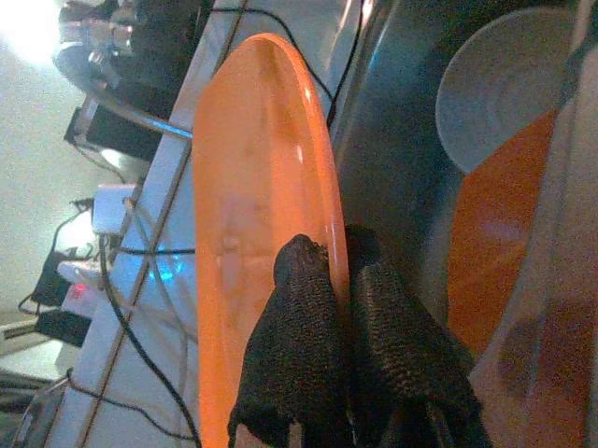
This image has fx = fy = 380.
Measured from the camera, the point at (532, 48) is 36.8 centimetres away.
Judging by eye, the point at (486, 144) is 42.4 centimetres from the camera.
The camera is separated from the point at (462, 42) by 48.5 centimetres.
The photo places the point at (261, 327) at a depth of 7.1 centimetres.
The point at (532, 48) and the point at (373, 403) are 42.6 centimetres apart.
